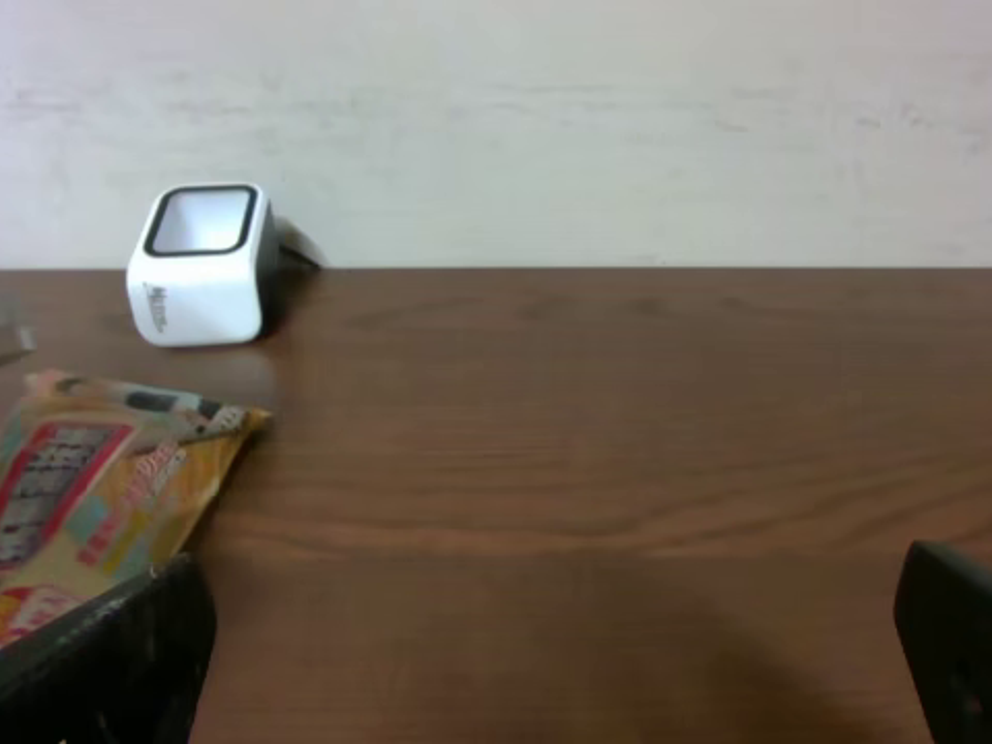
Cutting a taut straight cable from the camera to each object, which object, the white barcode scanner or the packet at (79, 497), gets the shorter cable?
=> the packet
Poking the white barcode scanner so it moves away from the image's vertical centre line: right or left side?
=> right
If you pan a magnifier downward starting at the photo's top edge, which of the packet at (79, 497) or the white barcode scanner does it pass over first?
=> the white barcode scanner
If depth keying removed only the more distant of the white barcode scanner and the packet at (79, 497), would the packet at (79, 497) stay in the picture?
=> yes
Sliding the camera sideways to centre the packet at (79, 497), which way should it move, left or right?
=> left
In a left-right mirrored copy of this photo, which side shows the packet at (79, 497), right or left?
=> right
